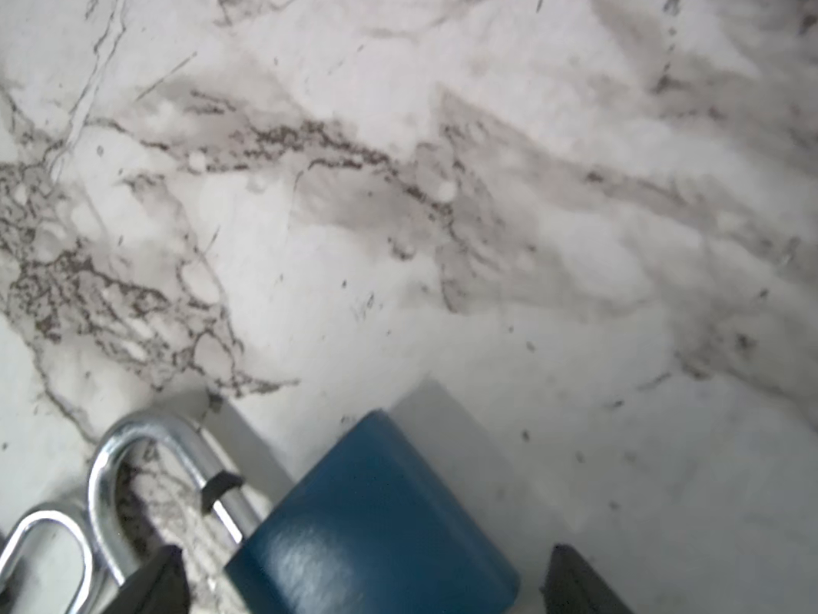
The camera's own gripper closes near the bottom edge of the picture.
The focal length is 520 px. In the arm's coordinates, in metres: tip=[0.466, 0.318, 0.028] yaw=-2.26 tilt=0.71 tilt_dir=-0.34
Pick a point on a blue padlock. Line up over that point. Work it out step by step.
Blue padlock: at (372, 579)
Where the gripper would land: (363, 578)
Error right in the image ≈ 0.002 m
Error up in the image ≈ 0.001 m
Image right, in the arm's axes = (cos(yaw), sin(yaw)) = (cos(-2.26), sin(-2.26)) = (-0.636, -0.772)
Image up, in the arm's axes = (-sin(yaw), cos(yaw)) = (0.772, -0.636)
Move = error right · image right + error up · image up = 0.002 · (-0.636, -0.772) + 0.001 · (0.772, -0.636) = (-0.001, -0.002) m
Target = tip + move = (0.466, 0.318) + (-0.001, -0.002) = (0.465, 0.316) m
Distance to move = √((-0.001)² + (-0.002)²) = 0.002 m
Already lined up (within 0.02 m)? 0.002 < 0.02, so yes
